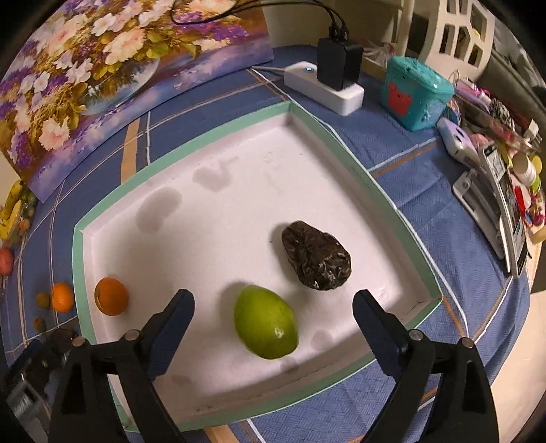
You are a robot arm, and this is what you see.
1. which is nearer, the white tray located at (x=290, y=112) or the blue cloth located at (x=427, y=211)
The blue cloth
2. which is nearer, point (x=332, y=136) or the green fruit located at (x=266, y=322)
The green fruit located at (x=266, y=322)
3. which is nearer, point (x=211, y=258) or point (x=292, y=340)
Point (x=292, y=340)
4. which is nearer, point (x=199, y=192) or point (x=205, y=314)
Point (x=205, y=314)
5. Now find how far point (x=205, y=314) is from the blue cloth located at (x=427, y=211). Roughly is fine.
223 millimeters
